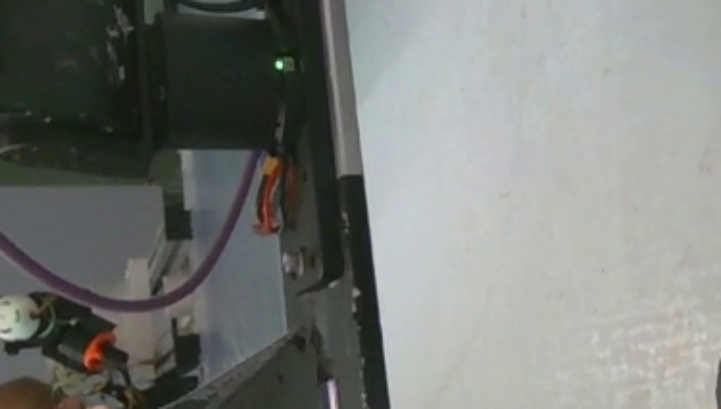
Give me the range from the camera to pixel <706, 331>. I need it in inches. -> The camera is 5.9 inches from pixel <706, 331>.
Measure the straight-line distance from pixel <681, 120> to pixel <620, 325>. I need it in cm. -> About 4.9 centimetres, straight-line.
